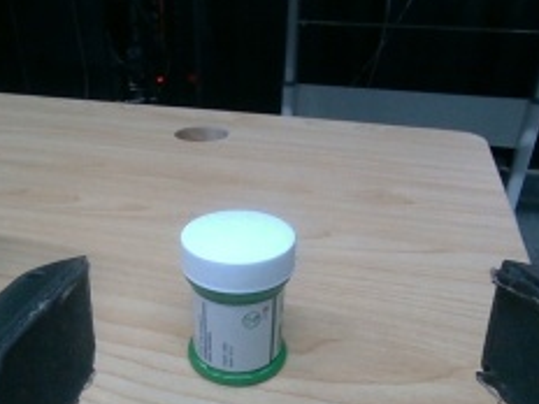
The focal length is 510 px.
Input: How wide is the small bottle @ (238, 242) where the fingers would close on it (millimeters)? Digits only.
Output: 31
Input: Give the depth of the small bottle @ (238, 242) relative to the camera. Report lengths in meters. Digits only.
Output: 0.169
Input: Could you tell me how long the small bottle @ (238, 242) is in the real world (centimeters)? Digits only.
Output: 6.3
